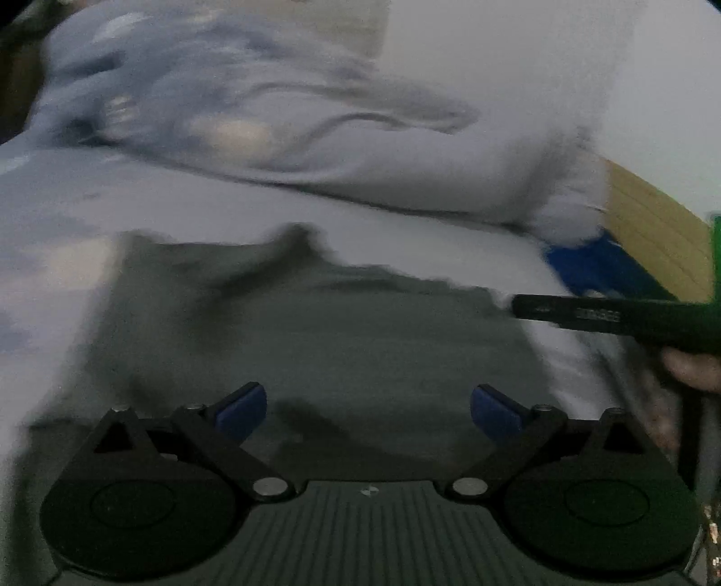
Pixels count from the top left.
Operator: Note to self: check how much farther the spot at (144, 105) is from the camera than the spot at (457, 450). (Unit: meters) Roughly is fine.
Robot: It's 0.14 m farther away.
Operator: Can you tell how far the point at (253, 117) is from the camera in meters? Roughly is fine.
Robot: That's 0.40 m.
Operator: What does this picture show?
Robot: A gripper faces a dark grey-green cloth item lying on a pale bed, with rumpled patterned bedding behind it and a dark tool-like object coming in from the right.
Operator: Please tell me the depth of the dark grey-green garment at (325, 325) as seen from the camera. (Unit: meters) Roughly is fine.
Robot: Around 0.26 m.
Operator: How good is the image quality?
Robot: The photo is dim and grainy, and the bed and cloth are blurry.
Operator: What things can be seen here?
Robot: A dark cloth item, a pale sheet, rumpled patterned bedding, a wooden panel, a blue item, a dark elongated object, part of a hand and the gripper.
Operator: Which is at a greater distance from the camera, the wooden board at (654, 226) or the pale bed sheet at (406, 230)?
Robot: That's the wooden board.
